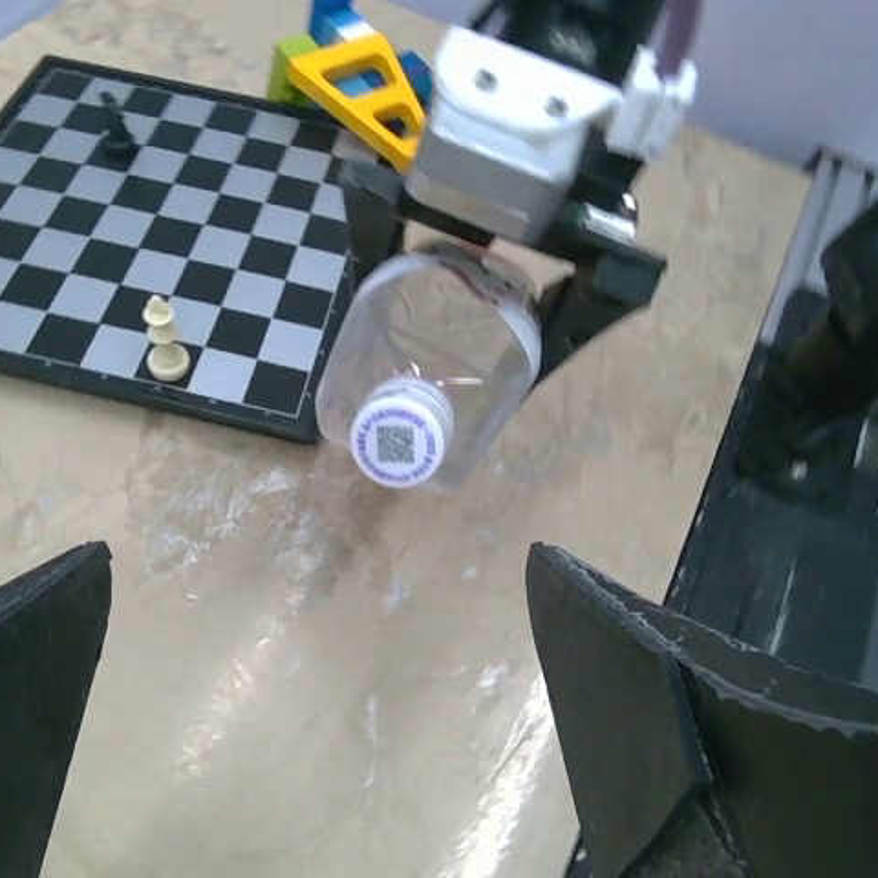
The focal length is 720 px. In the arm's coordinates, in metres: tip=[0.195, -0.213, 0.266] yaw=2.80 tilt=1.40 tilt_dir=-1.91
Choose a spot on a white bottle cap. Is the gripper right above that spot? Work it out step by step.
White bottle cap: at (403, 428)
Going straight down, the gripper lands at: (312, 757)
Error right in the picture ~ 0.024 m
Error up in the picture ~ 0.058 m
Picture right, in the arm's axes = (cos(yaw), sin(yaw)) = (cos(2.80), sin(2.80)) = (-0.942, 0.335)
Picture up, in the arm's axes = (-sin(yaw), cos(yaw)) = (-0.335, -0.942)
Move = error right * picture right + error up * picture up = 0.024 * (-0.942, 0.335) + 0.058 * (-0.335, -0.942) = (-0.042, -0.047) m
New position = tip + move = (0.195, -0.213) + (-0.042, -0.047) = (0.153, -0.260) m
Distance to move = sqrt((-0.042)**2 + (-0.047)**2) = 0.063 m
Lined up (within 0.02 m)? 0.063 >= 0.02, so no
